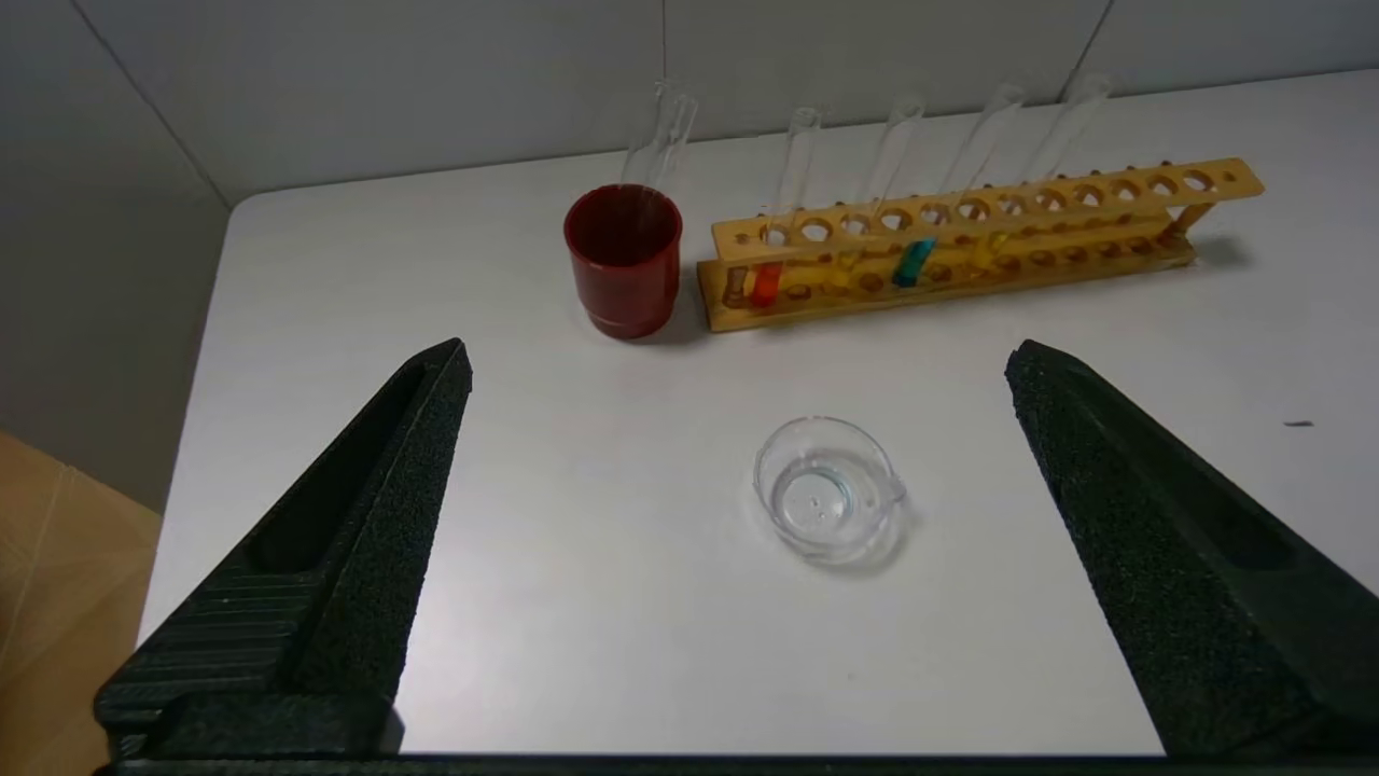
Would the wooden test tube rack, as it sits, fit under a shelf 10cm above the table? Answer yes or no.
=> Yes.
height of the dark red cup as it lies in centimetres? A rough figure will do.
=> 9
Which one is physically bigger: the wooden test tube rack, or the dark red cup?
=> wooden test tube rack
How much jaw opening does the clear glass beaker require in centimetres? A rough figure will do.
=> 9
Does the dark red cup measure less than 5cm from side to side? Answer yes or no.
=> No.
